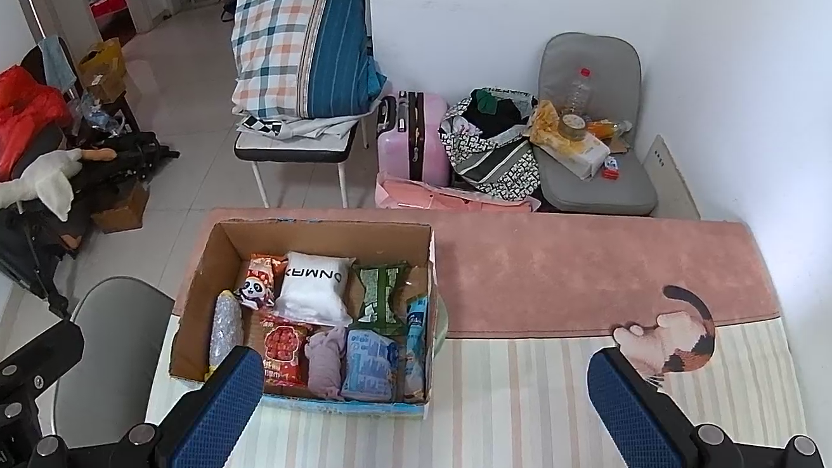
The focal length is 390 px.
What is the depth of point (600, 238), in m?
0.670
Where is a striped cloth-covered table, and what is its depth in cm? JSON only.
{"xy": [522, 429], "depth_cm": 47.8}
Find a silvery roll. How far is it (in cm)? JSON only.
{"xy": [225, 328], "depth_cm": 49.8}
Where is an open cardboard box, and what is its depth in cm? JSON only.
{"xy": [193, 307], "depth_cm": 47.0}
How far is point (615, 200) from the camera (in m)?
1.109
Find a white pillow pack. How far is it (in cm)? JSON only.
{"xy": [314, 288], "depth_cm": 53.8}
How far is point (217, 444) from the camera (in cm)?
7.7
